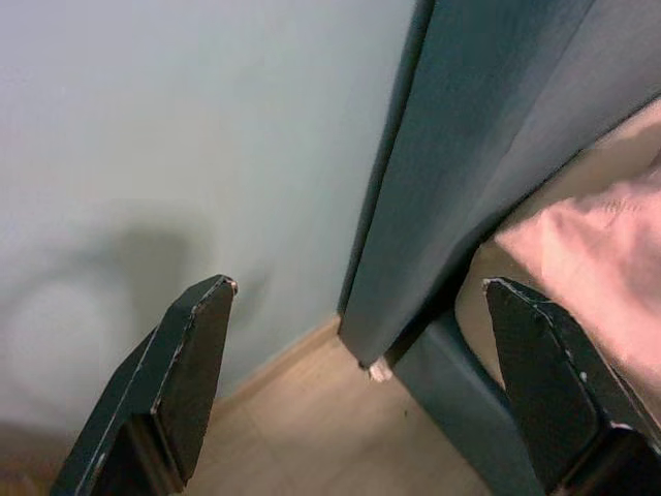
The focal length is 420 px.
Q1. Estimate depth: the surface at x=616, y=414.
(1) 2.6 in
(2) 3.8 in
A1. 1

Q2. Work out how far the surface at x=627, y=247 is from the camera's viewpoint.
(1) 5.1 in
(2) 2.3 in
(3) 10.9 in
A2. 3

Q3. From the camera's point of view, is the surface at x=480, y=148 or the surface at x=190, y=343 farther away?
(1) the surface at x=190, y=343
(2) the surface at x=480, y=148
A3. 2

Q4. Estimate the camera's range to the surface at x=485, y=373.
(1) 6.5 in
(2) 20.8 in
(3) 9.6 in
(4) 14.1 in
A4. 2

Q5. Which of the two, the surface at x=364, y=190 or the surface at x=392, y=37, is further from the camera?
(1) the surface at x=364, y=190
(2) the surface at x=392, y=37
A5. 1

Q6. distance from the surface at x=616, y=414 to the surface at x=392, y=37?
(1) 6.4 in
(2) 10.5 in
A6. 2

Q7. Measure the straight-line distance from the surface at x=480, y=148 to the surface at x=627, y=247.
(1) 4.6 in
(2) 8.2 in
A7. 1

